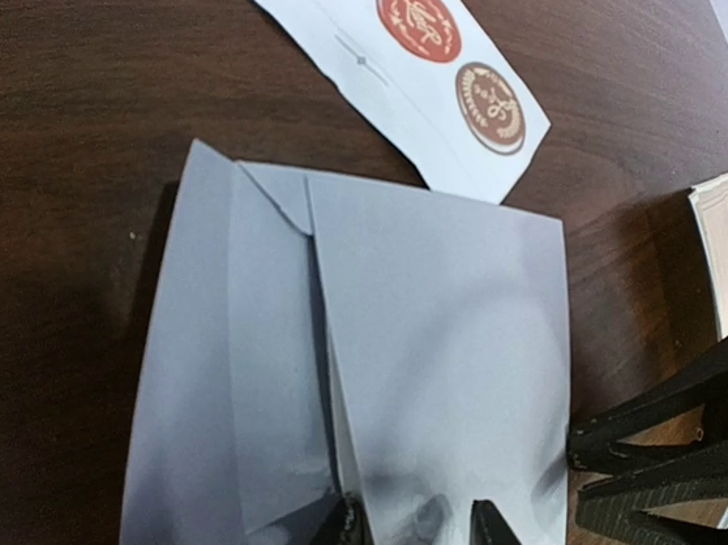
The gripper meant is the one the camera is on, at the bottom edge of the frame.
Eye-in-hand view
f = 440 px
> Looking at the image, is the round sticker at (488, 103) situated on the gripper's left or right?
right
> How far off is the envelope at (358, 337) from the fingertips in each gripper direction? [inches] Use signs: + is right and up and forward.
[-0.5, 1.5, 0.8]
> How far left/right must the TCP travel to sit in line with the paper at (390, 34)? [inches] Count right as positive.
-0.3
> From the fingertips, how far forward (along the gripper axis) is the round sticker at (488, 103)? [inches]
3.1
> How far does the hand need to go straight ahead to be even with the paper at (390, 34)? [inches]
2.7
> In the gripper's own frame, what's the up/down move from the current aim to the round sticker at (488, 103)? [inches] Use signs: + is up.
3.5
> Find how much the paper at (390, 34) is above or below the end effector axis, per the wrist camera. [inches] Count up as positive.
4.2
